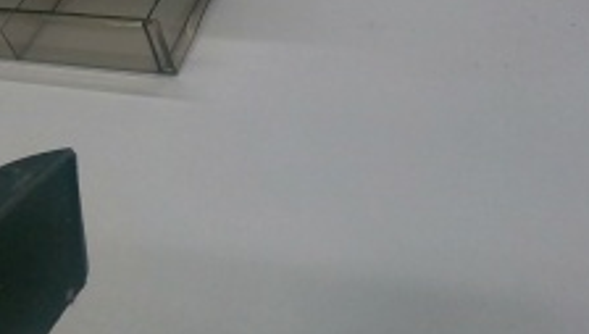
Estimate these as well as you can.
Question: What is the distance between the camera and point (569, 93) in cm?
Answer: 23.2 cm

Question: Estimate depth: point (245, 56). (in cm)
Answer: 25.8 cm

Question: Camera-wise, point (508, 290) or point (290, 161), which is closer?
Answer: point (508, 290)

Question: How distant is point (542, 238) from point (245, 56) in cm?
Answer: 14.5 cm

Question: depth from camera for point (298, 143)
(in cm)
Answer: 22.3 cm

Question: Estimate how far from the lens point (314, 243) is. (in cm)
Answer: 19.5 cm

